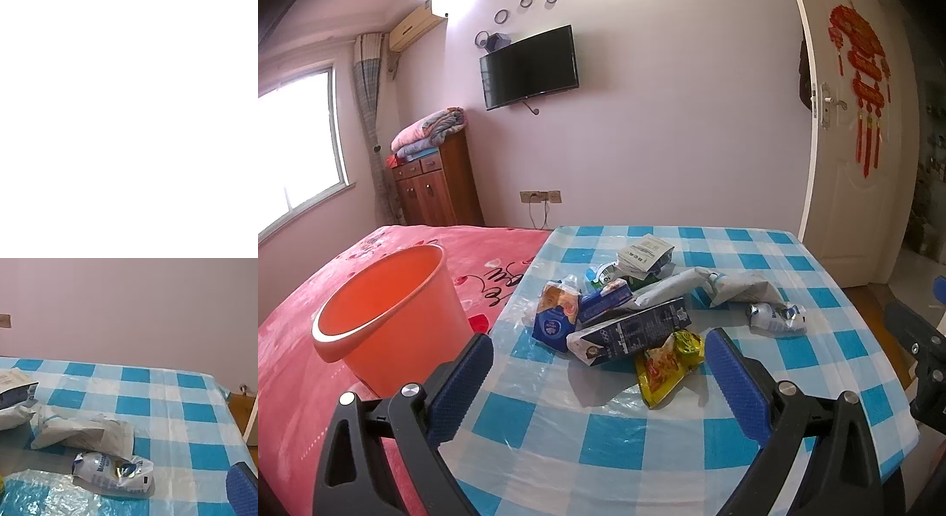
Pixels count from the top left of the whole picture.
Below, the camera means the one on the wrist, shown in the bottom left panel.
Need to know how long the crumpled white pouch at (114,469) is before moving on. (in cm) around 9.5 centimetres
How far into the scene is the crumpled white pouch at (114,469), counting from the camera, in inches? Its depth is about 13.4 inches.
